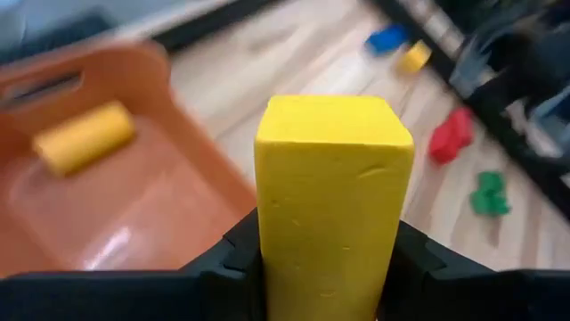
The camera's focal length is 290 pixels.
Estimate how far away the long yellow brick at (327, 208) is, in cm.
5.2
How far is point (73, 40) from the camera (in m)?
0.25
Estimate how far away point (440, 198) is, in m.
0.41
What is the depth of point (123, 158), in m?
0.23
